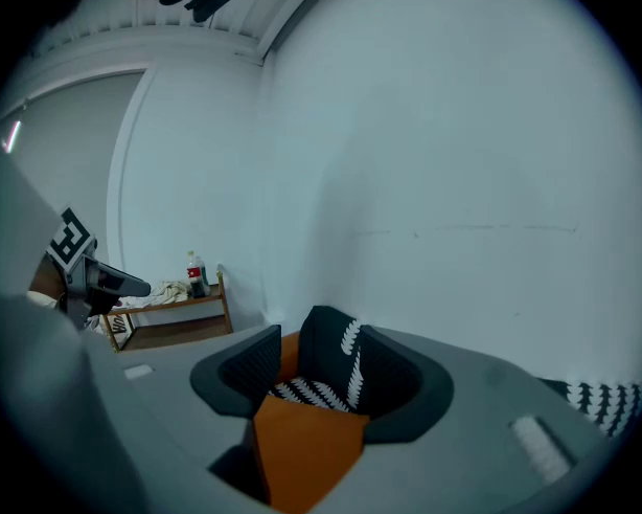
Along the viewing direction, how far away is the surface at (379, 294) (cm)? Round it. The depth is 42 centimetres.
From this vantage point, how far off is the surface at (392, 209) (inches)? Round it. Around 14 inches.
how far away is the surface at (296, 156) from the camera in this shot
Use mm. 664 millimetres or so.
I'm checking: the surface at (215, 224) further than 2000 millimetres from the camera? no
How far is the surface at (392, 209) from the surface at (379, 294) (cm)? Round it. The distance is about 23 centimetres.
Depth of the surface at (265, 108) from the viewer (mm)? 882 millimetres, roughly.
